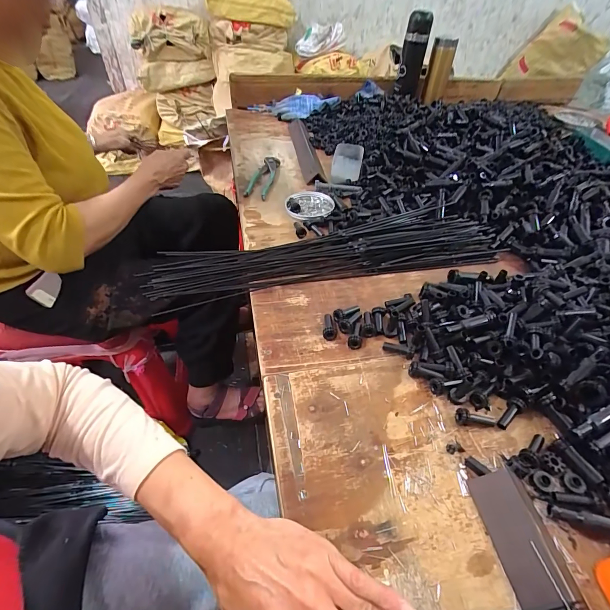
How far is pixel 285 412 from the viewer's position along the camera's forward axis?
381 millimetres

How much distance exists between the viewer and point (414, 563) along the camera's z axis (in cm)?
29.2

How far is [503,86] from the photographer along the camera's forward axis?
42.60 inches

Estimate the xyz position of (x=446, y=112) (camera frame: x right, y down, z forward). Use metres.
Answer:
(0.353, -0.478, 0.879)

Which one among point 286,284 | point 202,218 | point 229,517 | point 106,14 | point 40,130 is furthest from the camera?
point 106,14

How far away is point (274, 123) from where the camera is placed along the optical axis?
3.147 ft

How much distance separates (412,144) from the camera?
30.18 inches

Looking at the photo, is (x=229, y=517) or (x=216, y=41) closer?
(x=229, y=517)

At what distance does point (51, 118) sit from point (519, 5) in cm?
262.7

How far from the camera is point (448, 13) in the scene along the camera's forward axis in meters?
2.094

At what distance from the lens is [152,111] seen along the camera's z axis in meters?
2.008

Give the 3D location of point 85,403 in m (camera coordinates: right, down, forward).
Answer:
(-0.214, 0.096, 0.344)

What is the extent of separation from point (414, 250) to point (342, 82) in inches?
28.95

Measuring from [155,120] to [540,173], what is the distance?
6.742 ft

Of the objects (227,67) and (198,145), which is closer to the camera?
(198,145)

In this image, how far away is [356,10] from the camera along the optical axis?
6.832ft

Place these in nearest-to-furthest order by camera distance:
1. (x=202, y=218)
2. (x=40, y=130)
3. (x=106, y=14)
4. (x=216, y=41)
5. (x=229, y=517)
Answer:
(x=229, y=517) < (x=40, y=130) < (x=202, y=218) < (x=216, y=41) < (x=106, y=14)

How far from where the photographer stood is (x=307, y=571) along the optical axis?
0.842 ft

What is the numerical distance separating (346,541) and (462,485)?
12.3 centimetres

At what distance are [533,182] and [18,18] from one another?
85.1 centimetres

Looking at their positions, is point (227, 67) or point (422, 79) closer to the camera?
point (422, 79)

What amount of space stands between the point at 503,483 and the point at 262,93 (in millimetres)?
1054

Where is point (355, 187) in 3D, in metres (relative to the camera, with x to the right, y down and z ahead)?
(0.102, -0.235, 0.706)
